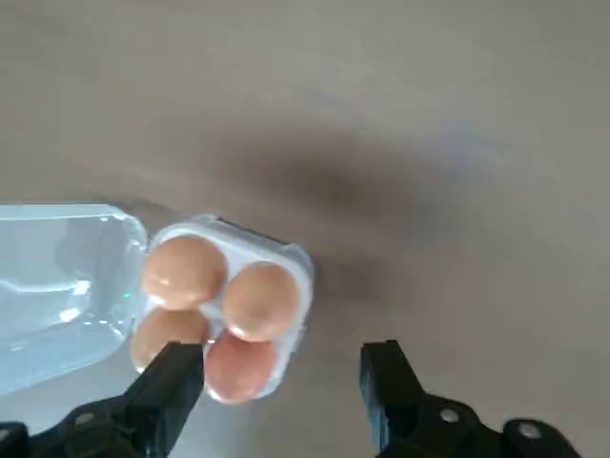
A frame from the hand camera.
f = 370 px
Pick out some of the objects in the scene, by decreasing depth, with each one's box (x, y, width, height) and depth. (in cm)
brown egg: [131, 308, 79, 64], 21.9 cm
brown egg: [204, 332, 71, 73], 21.8 cm
clear plastic egg carton: [149, 215, 165, 183], 21.7 cm
brown egg: [223, 262, 76, 80], 21.3 cm
brown egg: [143, 236, 83, 74], 19.8 cm

